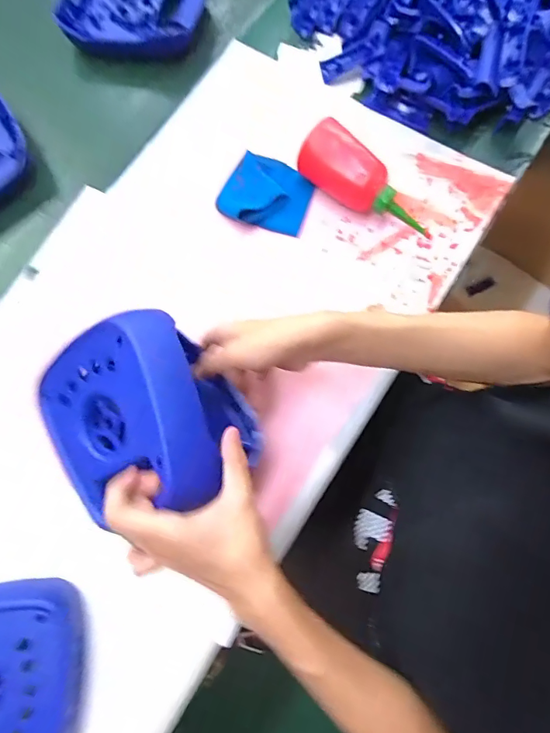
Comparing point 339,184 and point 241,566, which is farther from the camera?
point 339,184

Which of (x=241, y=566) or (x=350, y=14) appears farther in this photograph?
(x=350, y=14)

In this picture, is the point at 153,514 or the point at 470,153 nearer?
the point at 153,514

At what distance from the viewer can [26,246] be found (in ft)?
1.88

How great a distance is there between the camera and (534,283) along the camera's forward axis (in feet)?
4.14

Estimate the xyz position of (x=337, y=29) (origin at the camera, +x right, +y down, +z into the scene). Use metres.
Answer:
(0.083, -0.432, 0.616)

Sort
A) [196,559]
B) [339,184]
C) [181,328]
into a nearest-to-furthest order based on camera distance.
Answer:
[196,559], [339,184], [181,328]

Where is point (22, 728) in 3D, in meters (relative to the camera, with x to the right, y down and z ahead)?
(-0.212, 0.308, 0.370)

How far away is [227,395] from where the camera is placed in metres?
0.43

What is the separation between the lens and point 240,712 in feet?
4.24

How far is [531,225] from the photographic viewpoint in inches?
44.52

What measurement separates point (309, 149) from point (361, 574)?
0.50 m

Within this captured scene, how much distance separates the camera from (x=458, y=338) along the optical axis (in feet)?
1.32

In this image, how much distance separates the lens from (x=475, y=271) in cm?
127.4

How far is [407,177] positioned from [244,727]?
1495mm

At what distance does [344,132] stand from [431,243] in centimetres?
15.6

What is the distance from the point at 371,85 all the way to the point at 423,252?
227mm

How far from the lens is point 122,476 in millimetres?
335

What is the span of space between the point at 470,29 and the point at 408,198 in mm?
213

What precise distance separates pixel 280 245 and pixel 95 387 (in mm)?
279

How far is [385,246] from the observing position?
1.757ft

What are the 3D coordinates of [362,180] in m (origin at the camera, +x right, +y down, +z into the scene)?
(0.098, -0.201, 0.509)

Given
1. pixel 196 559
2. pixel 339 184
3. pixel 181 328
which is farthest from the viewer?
pixel 181 328
